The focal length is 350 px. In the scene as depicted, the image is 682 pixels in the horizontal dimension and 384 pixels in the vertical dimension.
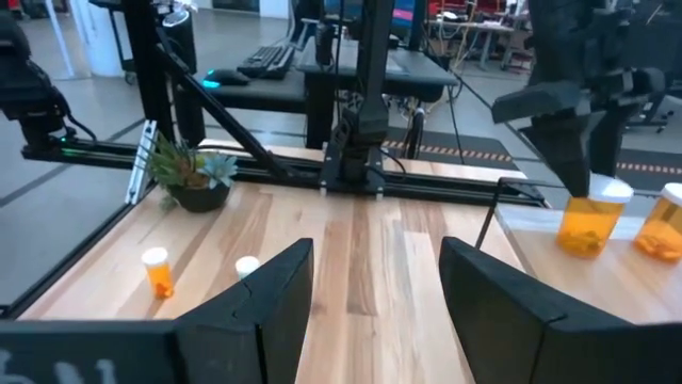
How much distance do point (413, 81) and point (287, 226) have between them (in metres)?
0.635

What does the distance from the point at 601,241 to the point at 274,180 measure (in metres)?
0.519

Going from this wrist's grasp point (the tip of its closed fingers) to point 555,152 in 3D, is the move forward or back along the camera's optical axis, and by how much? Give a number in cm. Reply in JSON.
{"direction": "forward", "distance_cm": 18.9}

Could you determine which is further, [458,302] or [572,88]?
[572,88]

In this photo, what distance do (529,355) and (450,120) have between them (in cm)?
393.2

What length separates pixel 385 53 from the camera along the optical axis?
552mm

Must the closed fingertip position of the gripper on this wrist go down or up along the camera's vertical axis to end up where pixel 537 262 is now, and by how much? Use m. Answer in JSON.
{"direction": "down", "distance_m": 0.045}

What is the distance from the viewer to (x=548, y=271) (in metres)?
0.305

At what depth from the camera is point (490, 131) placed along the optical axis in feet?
11.608

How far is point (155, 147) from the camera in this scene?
59.5 centimetres

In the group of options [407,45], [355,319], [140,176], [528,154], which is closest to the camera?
[355,319]

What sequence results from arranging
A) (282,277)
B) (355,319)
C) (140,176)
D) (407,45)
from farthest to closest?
(407,45) → (140,176) → (355,319) → (282,277)

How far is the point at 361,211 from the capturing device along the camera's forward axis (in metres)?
0.623

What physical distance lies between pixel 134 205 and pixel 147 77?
0.707ft

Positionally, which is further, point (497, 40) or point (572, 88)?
point (497, 40)

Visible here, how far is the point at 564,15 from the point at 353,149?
403 mm

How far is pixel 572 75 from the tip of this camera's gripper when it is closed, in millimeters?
274

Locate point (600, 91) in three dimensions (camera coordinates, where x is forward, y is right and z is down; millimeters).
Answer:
(290, 216, -87)

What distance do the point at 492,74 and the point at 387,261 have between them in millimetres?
5564

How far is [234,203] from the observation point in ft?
1.999

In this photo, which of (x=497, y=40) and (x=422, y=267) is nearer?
(x=422, y=267)

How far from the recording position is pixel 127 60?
3.406 metres

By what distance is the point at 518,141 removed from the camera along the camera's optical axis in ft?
11.068

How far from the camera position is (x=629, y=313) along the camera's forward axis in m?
0.270

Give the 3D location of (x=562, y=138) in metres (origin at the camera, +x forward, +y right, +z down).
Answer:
(0.289, 0.182, -0.047)

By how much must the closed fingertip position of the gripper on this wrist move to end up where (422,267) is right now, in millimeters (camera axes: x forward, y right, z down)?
(403, 103, 91)

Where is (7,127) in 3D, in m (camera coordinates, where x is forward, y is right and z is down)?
(2.482, -2.457, -0.480)
